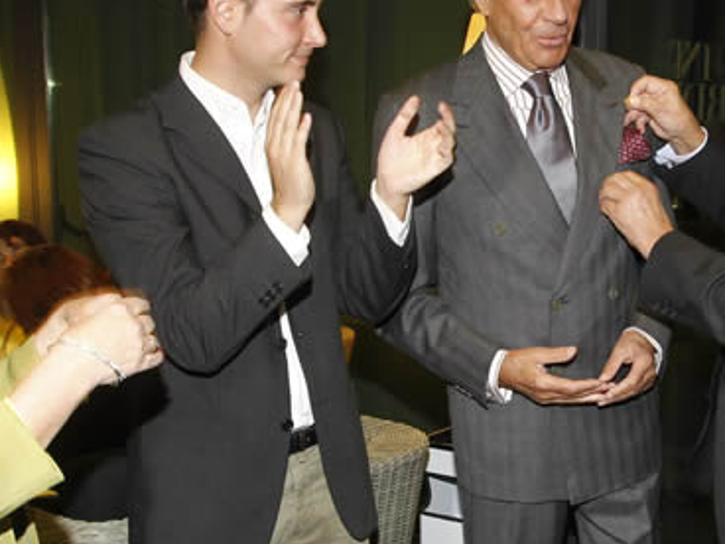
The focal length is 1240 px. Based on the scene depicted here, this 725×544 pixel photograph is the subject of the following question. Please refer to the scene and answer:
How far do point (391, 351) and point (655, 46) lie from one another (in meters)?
2.28

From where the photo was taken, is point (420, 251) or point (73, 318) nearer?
point (73, 318)

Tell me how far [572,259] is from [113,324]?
3.83ft

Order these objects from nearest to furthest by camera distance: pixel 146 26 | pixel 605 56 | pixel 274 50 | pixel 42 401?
1. pixel 42 401
2. pixel 274 50
3. pixel 605 56
4. pixel 146 26

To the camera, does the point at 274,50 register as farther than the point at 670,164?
No

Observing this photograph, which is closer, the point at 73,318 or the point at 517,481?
the point at 73,318

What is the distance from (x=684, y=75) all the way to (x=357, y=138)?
2171 mm

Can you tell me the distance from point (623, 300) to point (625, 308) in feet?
0.07

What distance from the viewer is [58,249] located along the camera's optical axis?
3723 mm

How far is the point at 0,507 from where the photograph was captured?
150cm

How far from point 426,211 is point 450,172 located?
0.10 m

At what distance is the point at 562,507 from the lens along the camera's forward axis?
2.53 m

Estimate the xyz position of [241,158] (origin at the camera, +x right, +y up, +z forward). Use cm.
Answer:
(-21, 20, 234)

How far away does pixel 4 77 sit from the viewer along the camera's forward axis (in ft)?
20.3

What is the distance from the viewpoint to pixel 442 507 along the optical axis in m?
3.54

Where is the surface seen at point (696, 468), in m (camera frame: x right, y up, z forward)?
(0.70, -0.41, 2.53)

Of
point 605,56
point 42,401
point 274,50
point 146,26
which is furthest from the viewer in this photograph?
point 146,26

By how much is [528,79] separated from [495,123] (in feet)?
0.43

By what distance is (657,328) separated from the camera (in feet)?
8.56

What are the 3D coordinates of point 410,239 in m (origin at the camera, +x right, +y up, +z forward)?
(0.10, 0.06, 2.45)

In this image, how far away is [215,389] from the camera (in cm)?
226

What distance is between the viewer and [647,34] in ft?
11.4

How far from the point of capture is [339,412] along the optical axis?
92.9 inches
